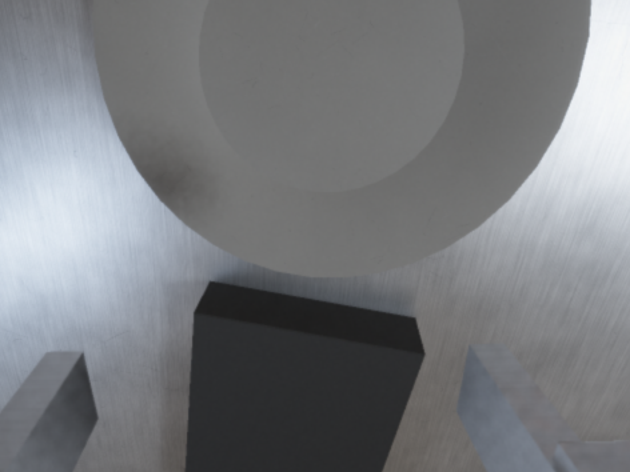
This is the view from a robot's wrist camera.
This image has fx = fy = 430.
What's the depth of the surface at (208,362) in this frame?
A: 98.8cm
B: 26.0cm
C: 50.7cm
B: 26.0cm
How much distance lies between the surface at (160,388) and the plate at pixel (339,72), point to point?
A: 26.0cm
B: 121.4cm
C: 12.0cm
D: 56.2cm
A: 26.0cm
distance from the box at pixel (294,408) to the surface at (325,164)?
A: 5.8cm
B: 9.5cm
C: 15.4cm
C: 15.4cm
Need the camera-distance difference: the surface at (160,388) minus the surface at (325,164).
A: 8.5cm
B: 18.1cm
A: 8.5cm
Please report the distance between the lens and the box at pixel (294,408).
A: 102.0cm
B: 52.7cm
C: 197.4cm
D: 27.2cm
D: 27.2cm
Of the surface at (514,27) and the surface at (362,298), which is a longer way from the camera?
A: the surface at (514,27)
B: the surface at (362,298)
B: the surface at (362,298)
